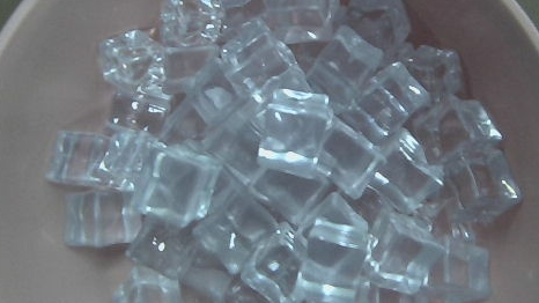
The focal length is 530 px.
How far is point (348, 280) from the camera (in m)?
0.212
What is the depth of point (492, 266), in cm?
21.2
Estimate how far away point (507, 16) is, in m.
0.169
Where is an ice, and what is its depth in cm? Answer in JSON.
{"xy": [98, 220], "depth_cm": 21.5}
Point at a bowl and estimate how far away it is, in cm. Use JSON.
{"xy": [42, 292], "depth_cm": 19.6}
